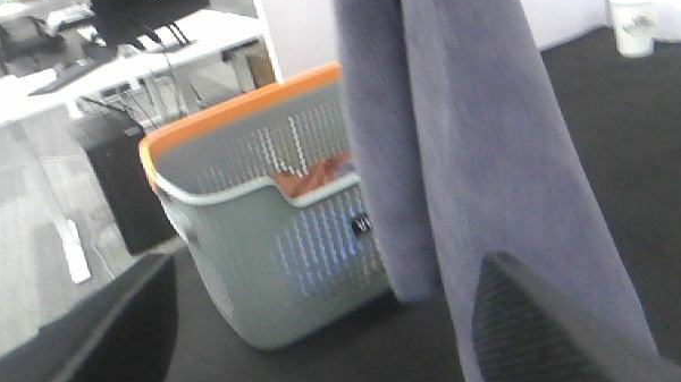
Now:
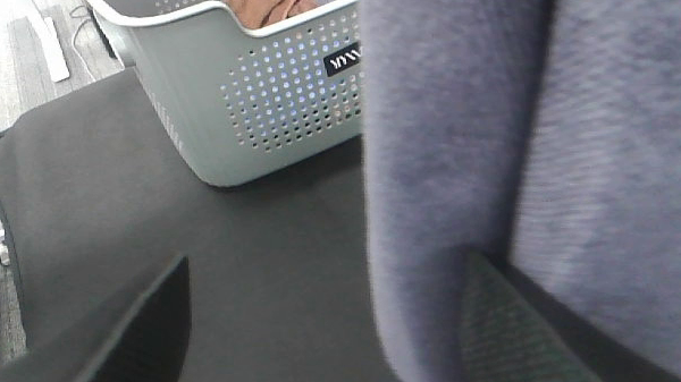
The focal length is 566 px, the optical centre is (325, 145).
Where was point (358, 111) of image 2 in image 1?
[382, 270]
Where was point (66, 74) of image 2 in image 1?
[87, 275]
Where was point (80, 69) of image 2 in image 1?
[100, 269]
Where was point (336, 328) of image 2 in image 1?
out of view
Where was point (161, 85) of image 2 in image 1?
[219, 254]
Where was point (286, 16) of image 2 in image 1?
[310, 189]
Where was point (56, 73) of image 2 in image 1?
[77, 274]
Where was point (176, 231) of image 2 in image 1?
out of view
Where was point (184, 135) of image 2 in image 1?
[236, 299]
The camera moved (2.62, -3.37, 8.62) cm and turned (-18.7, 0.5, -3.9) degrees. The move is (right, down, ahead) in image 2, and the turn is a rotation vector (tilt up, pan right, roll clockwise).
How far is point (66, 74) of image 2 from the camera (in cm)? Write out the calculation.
Same point in image 1: (87, 275)
Lens distortion: small
Without the rotation = (87, 275) rotated by (18.7, -0.5, 3.9) degrees = (83, 72)
Shift in x = 83 - 66 = 17 px
Pixels from centre = 83 - 325 = -242 px
Depth = (focal length * move right - pixels from centre * move ahead) / shift = (566 * 2.62 - (-242) * 8.62) / 17 = (1482.92 - (-2086.04)) / 17 = 3568.96 / 17 = 209.9 cm
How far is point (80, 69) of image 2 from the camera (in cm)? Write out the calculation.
Same point in image 1: (100, 269)
Lens distortion: small
Without the rotation = (100, 269) rotated by (18.7, -0.5, 3.9) degrees = (96, 67)
Shift in x = 96 - 80 = 16 px
Pixels from centre = 96 - 325 = -229 px
Depth = (focal length * move right - pixels from centre * move ahead) / shift = (566 * 2.62 - (-229) * 8.62) / 16 = (1482.92 - (-1973.98)) / 16 = 3456.9 / 16 = 216.1 cm
